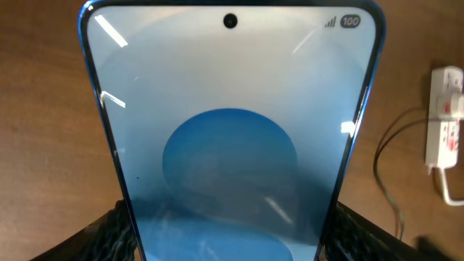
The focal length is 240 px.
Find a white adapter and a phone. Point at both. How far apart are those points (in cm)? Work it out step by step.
White adapter: pixel (446, 97), depth ~ 45.9 cm
Phone: pixel (230, 79), depth ~ 6.8 cm
Offset in the image plane ~ 42.6 cm
Depth offset = 45.9 - 6.8 = 39.1 cm
Straight-line distance = sqrt(offset in the image plane**2 + depth offset**2) = sqrt(42.6**2 + 39.1**2) = 57.8 cm
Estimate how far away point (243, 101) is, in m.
0.07
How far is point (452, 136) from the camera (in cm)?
48.9
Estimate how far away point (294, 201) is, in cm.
8.4
